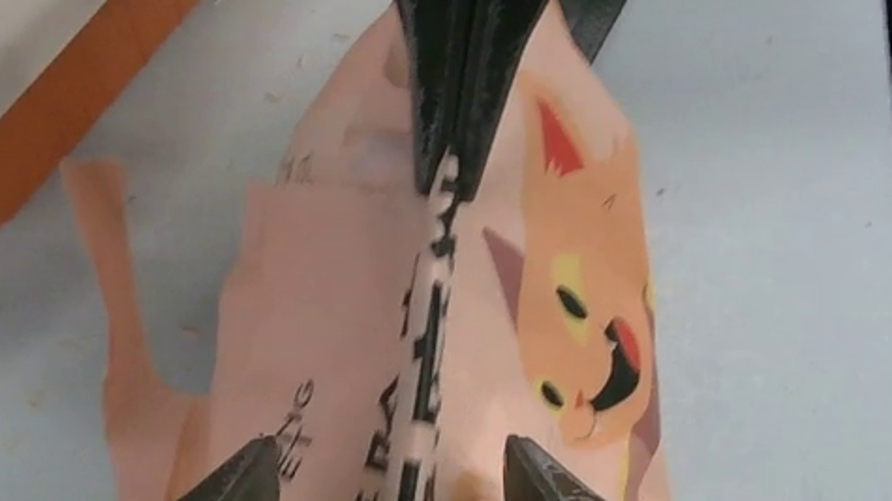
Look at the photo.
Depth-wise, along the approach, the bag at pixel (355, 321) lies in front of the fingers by 3.3 centimeters.
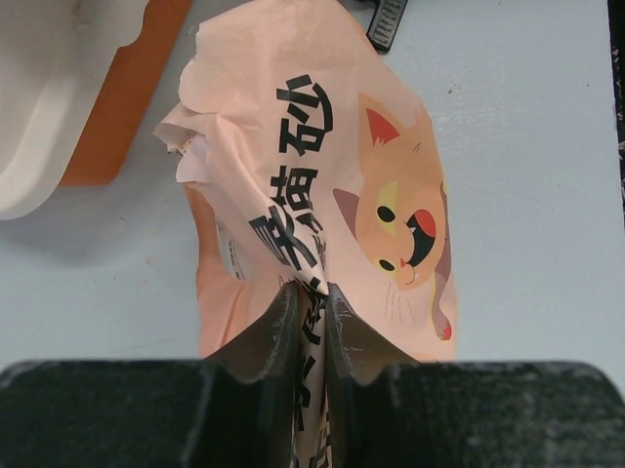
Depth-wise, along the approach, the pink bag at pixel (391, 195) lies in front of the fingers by 5.6 centimeters.
